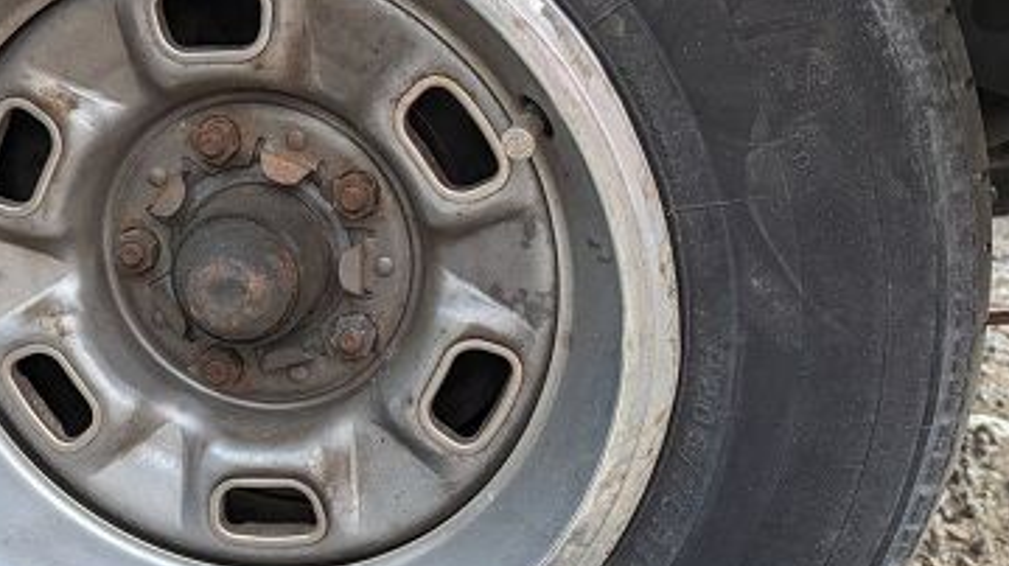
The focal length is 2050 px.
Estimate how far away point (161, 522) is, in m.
0.936
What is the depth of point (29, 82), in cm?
90.3
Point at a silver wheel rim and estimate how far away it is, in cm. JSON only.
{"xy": [163, 189], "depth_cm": 92.5}
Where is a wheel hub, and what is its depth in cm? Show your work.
Position in the image: (262, 250)
Edge pixels: (180, 116), (346, 385)
Span in the image = sqrt((346 - 180)**2 + (385 - 116)**2) = 316 px
Physical span ~ 14.1 cm
Depth = focal length * physical span / span in the image = 2050 * 14.1 / 316 = 91.5 cm
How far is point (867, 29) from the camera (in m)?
0.770
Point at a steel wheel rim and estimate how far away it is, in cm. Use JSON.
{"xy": [18, 474], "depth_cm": 93.4}
